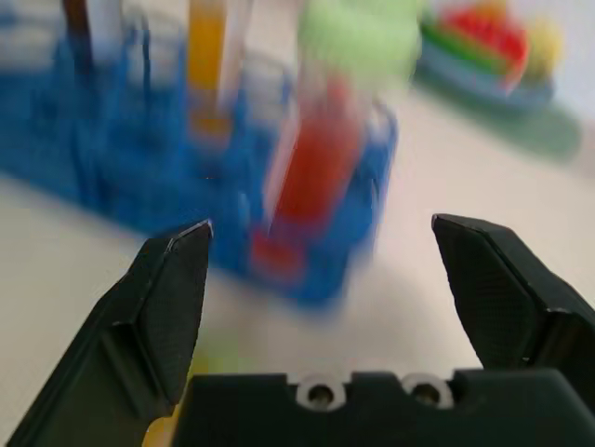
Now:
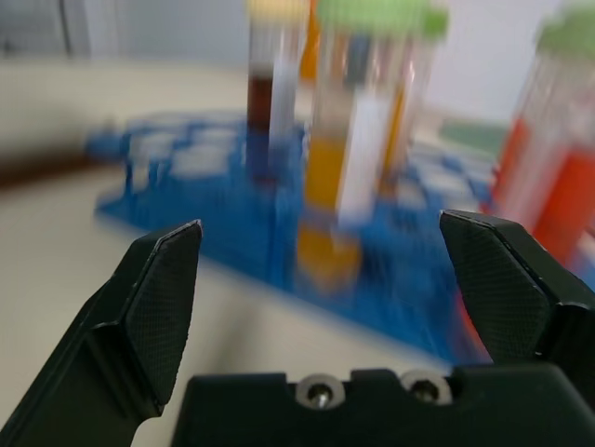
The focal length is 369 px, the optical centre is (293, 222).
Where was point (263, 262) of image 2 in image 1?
[74, 188]
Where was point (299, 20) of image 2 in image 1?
out of view
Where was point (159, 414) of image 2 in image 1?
on the gripper
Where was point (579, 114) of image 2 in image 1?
[307, 93]
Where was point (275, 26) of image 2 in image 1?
out of view
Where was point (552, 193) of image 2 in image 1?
[294, 156]
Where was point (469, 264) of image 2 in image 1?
on the gripper
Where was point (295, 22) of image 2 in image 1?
out of view
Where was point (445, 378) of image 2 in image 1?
on the gripper
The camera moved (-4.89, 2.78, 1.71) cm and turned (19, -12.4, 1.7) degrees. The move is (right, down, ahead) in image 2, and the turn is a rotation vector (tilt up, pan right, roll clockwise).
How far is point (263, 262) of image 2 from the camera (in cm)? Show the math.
In image 1: (74, 188)
Lens distortion: small
Corrected for the turn = (74, 188) rotated by (-19, 12.4, -1.7) degrees = (168, 315)
Shift in x = 168 − 263 = -95 px
Pixels from centre = 168 − 293 = -125 px
Depth = (focal length × move right − pixels from centre × move ahead) / shift = (369 × (-4.89) − (-125) × 1.71) / (-95) = (-1804.41 − (-213.75)) / (-95) = -1590.66 / (-95) = 16.7 cm
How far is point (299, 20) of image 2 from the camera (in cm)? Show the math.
In image 1: out of view, so can't triangulate
Depth by eye ≈ 18.8 cm
